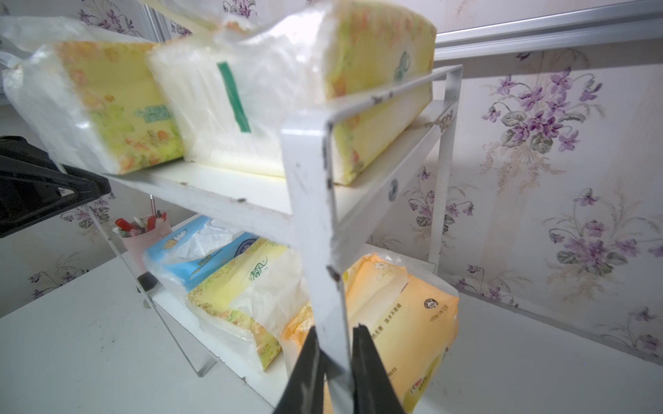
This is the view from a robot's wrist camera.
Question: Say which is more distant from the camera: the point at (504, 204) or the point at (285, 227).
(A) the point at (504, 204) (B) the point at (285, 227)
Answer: (A) the point at (504, 204)

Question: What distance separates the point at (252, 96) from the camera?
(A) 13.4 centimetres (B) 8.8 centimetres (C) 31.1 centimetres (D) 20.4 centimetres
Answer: (B) 8.8 centimetres

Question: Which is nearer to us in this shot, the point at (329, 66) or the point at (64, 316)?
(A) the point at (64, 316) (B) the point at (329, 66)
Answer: (B) the point at (329, 66)

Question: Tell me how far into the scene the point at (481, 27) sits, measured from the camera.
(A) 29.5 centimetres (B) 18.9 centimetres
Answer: (A) 29.5 centimetres

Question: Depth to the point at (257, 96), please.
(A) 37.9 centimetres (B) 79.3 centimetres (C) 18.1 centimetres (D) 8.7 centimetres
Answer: (D) 8.7 centimetres

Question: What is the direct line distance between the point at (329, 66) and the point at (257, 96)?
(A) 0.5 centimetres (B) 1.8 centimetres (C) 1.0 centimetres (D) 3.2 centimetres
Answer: (D) 3.2 centimetres

